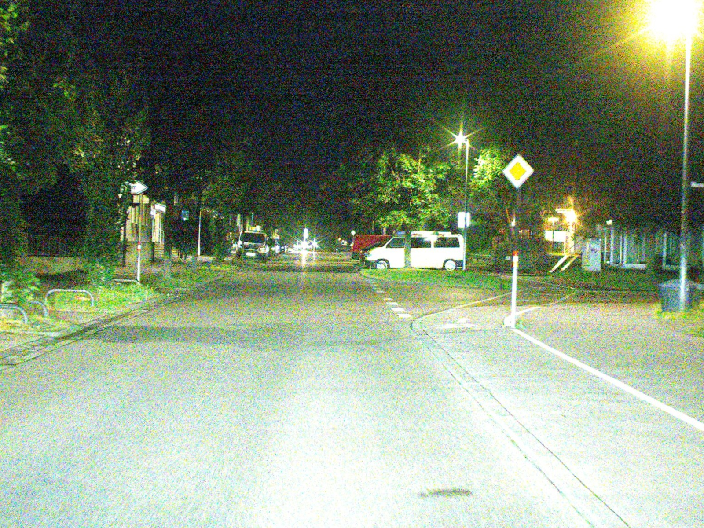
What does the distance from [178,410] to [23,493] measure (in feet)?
14.9

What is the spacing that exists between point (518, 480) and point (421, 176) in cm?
6265

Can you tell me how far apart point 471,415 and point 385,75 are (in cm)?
5727

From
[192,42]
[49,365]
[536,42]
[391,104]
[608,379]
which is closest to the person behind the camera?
[608,379]

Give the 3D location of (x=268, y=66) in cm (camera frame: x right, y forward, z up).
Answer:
(-268, 4811, 626)

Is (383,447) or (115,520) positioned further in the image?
(383,447)

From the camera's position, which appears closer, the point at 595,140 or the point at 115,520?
the point at 115,520

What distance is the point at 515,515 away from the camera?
854 centimetres

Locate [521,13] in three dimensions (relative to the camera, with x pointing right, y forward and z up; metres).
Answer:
(7.52, 67.03, 11.06)

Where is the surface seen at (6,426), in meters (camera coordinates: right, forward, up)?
(-2.80, 12.23, -1.31)

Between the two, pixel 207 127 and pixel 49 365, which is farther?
pixel 207 127

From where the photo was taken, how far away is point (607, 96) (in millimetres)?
50667

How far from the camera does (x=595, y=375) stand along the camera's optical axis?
1720 centimetres

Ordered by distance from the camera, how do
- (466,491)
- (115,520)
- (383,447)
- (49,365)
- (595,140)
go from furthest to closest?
1. (595,140)
2. (49,365)
3. (383,447)
4. (466,491)
5. (115,520)

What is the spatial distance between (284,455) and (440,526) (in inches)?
109

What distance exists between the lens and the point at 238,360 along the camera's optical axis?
1926 cm

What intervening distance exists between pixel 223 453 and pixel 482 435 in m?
2.24

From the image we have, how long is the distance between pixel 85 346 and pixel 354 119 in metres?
49.8

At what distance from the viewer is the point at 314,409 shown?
13688 millimetres

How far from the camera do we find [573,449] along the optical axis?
36.0ft

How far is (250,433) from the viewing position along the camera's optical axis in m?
12.0

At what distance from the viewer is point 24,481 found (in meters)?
9.50

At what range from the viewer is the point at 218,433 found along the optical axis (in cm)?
1197
